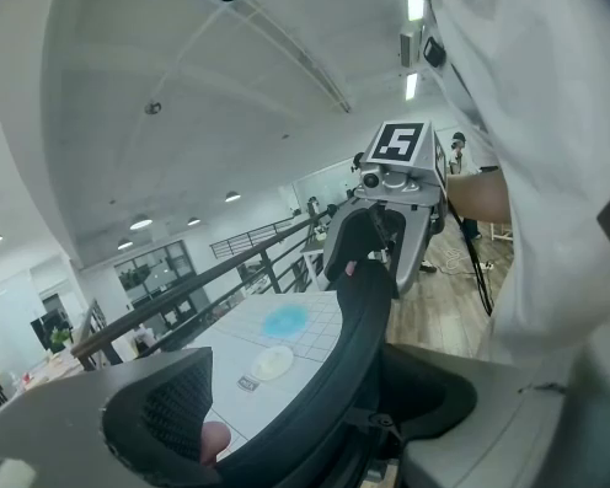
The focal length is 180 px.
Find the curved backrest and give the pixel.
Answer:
(353,342)

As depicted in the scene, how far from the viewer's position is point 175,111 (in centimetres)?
212.0

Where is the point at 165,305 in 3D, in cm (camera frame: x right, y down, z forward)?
(-86.0, 38.3, 93.7)

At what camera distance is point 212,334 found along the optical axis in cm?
84.7

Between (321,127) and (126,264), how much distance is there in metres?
7.593

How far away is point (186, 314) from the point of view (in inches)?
253.72

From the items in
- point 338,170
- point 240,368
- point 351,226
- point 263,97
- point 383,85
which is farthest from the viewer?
point 338,170

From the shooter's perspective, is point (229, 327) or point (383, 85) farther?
point (383, 85)

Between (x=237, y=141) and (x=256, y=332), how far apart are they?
4.373m

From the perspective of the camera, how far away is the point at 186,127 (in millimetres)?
2573

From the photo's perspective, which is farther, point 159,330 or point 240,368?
point 159,330

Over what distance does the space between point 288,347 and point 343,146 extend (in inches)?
220.76

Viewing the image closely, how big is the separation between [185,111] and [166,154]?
1092mm

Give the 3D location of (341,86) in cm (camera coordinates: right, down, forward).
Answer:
(77.8, -313.6, 307.7)

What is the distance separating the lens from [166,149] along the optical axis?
2.761 meters

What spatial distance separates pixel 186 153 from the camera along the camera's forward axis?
320.7cm

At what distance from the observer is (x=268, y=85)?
261.6cm

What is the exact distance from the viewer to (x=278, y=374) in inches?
20.01
